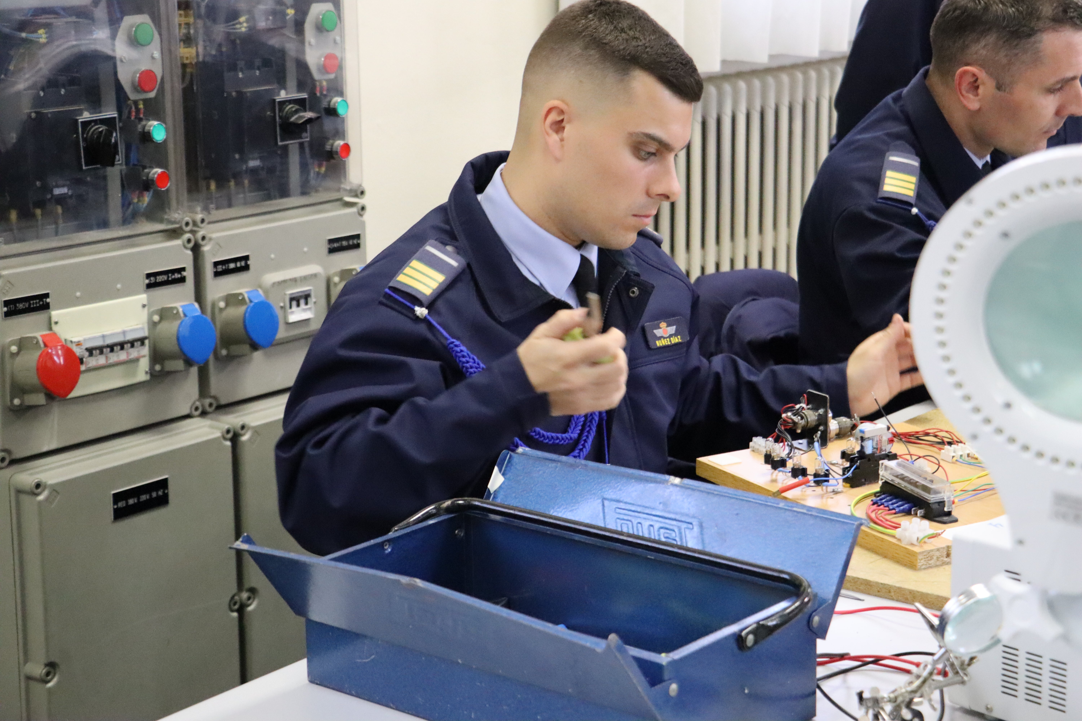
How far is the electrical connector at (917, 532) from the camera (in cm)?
244.3
